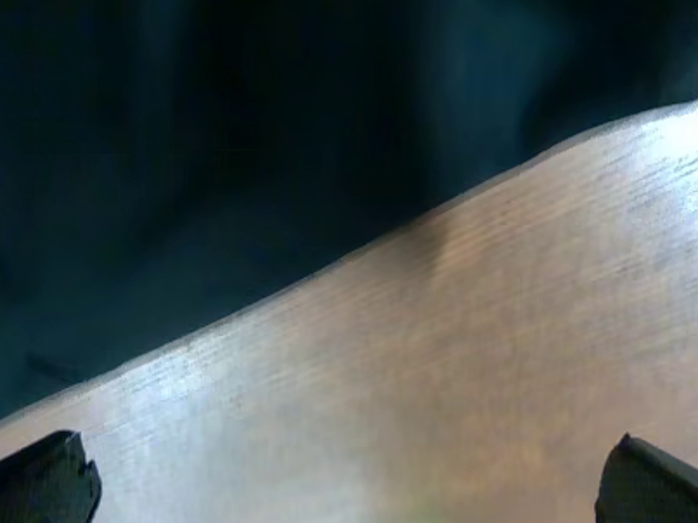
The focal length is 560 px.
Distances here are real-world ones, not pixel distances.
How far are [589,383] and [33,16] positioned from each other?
146 mm

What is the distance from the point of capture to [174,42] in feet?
0.304

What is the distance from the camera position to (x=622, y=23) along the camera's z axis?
0.087 m

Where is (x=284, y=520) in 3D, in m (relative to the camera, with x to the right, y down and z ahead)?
(-0.023, 0.094, 0.203)

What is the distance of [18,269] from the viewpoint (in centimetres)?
12.7

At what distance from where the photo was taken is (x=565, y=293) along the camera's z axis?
12.6cm

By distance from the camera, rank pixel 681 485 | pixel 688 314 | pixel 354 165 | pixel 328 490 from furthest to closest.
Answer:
1. pixel 328 490
2. pixel 688 314
3. pixel 354 165
4. pixel 681 485

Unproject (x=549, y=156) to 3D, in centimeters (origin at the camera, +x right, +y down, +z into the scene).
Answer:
(3.7, -2.0, 10.4)

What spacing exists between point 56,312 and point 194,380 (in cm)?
3.9

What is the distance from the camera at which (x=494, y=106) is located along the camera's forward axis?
0.313 ft

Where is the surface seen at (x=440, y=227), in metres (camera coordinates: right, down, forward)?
(0.019, -0.007, 0.116)

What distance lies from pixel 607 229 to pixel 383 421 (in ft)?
0.269

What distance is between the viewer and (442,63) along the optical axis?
9.1 cm

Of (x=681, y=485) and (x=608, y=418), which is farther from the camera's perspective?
(x=608, y=418)

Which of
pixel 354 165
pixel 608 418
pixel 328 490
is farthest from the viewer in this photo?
pixel 328 490

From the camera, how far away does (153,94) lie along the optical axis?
0.099 m

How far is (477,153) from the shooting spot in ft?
0.333

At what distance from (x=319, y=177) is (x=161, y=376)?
7.9cm

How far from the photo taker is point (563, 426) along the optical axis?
159mm

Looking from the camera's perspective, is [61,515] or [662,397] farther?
[662,397]

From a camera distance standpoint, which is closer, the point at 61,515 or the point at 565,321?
the point at 61,515

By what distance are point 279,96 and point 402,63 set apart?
0.87 inches

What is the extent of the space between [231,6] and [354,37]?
0.066 ft
